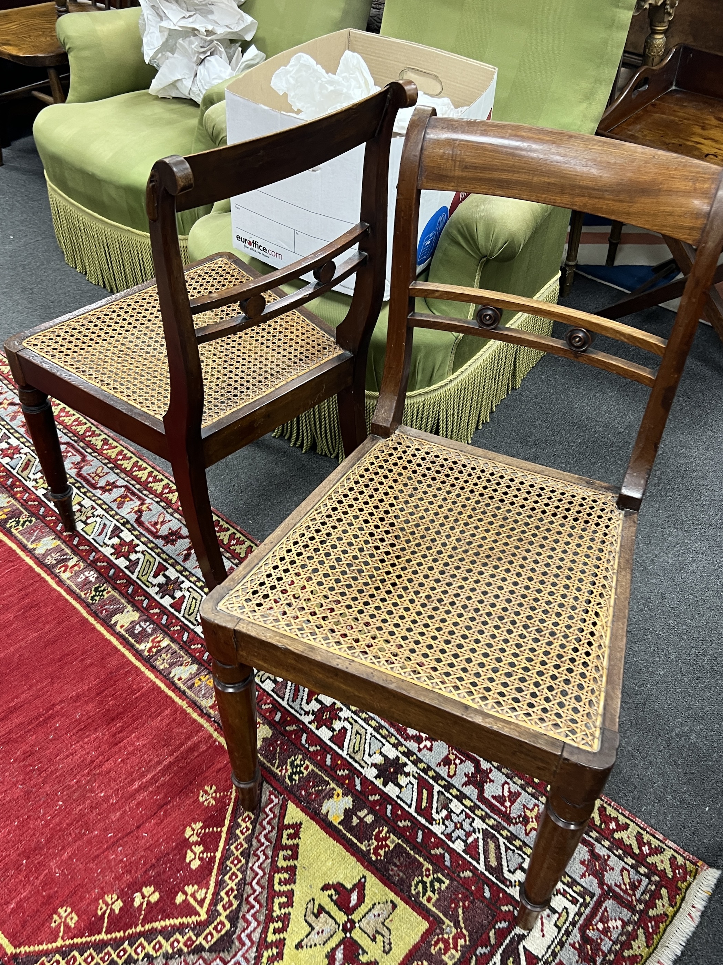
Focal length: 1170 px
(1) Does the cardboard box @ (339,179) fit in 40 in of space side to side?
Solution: Yes
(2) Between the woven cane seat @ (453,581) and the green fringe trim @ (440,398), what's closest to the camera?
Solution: The woven cane seat
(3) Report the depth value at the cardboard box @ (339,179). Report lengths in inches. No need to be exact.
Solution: Around 68 in
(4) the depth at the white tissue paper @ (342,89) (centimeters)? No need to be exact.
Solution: Around 192 cm
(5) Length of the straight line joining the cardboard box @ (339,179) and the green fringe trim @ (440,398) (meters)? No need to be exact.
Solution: Around 0.40 m
